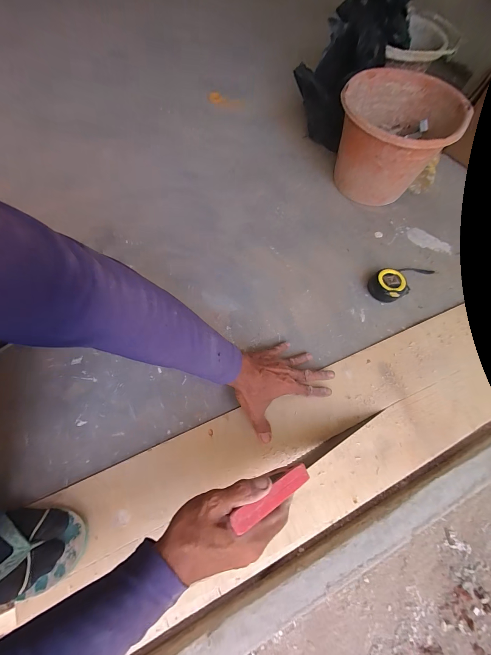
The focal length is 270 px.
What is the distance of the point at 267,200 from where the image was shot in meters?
0.69

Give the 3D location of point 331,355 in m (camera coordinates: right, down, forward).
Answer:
(0.169, 0.056, 0.535)

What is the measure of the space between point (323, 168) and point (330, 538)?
869 millimetres

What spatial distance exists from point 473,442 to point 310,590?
41.5 centimetres

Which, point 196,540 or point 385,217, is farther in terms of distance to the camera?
point 385,217

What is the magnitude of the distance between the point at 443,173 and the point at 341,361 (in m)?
0.69

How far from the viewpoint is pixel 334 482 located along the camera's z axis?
43.7cm

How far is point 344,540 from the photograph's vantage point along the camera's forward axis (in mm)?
447

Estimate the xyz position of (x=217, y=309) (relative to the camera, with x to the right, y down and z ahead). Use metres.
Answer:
(-0.058, -0.038, 0.568)

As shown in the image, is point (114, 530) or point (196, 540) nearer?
point (196, 540)

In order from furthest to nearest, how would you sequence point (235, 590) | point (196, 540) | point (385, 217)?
1. point (385, 217)
2. point (235, 590)
3. point (196, 540)

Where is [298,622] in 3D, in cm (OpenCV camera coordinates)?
(8.4, 46.6, 42.9)

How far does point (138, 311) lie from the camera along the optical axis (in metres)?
0.25

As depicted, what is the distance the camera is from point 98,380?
1.625 feet

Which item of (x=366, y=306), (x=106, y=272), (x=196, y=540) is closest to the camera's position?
(x=106, y=272)

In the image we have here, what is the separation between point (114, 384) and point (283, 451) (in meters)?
0.32

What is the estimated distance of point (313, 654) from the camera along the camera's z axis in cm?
41.6

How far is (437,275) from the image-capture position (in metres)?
0.62

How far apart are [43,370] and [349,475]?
565 millimetres

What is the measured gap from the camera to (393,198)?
70.6cm

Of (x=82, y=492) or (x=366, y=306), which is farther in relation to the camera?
(x=366, y=306)

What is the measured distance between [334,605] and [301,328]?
468 millimetres

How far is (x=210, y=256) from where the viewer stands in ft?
2.06
